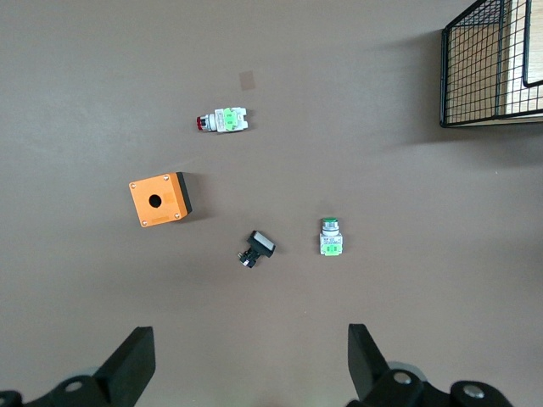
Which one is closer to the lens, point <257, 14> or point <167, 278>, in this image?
point <257, 14>
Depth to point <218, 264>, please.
24.2 inches
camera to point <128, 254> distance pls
24.4 inches
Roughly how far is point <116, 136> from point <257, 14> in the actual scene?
12.6 inches
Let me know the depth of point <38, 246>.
24.7 inches
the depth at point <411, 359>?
24.8 inches
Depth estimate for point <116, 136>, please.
22.9 inches
